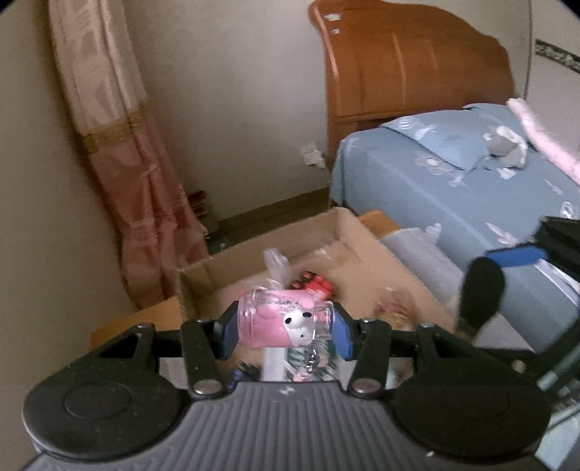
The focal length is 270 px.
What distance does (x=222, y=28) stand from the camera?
74.9 centimetres

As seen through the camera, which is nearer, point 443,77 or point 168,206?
point 168,206

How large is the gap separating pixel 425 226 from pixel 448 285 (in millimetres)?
443

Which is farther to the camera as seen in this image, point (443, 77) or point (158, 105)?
point (443, 77)

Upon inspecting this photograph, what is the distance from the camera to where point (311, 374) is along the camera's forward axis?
0.220m

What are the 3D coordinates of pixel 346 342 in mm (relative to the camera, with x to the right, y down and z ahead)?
(24, 39, 102)

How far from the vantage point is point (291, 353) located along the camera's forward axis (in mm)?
226

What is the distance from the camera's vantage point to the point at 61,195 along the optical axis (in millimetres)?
438

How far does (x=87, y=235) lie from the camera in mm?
544

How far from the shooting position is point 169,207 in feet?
2.559

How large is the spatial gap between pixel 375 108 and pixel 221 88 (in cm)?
63.7

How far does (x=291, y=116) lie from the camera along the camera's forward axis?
3.606 ft

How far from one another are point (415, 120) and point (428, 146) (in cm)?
15.1

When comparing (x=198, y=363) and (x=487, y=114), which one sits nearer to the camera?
(x=198, y=363)

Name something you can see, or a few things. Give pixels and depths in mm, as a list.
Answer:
- blue bed (453, 181): 740 mm
- open cardboard box (348, 225): 382 mm

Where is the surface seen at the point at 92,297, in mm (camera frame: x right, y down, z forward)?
(-426, 118, 474)

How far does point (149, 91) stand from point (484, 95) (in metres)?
1.825

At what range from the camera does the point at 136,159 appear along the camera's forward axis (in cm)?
64.3
